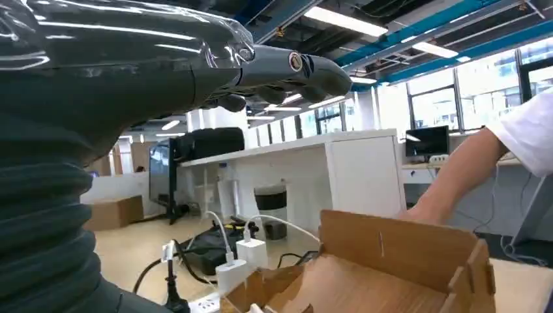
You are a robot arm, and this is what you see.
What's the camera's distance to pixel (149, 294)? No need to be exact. ~49 centimeters
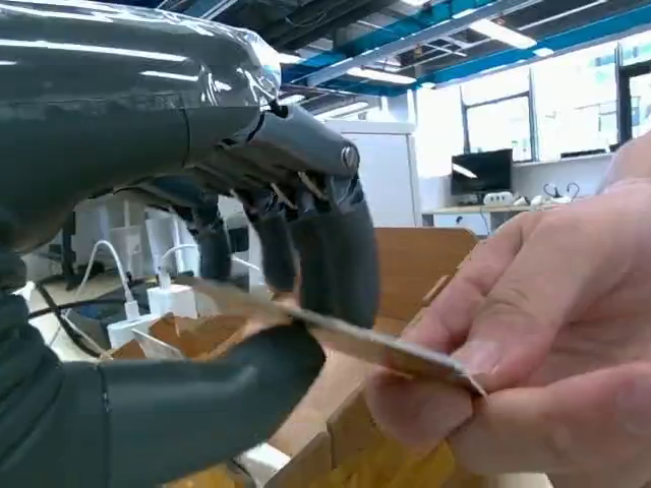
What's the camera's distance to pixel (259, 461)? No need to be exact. ~19 centimeters
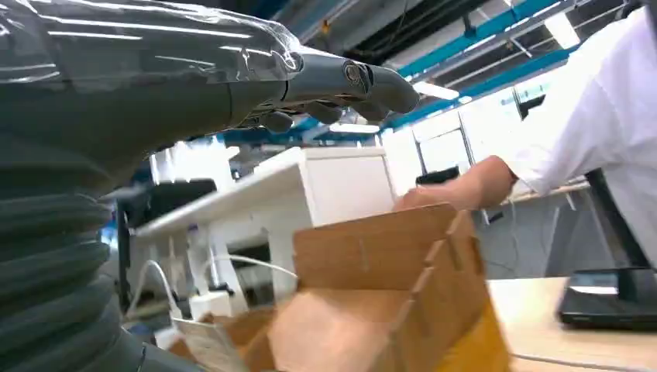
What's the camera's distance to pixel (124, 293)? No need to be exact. ~102 centimeters
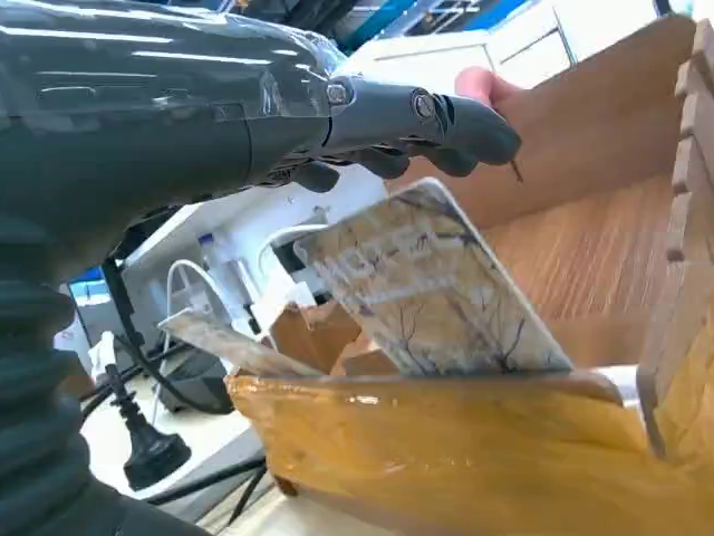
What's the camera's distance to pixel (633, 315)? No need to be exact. ~15 centimeters
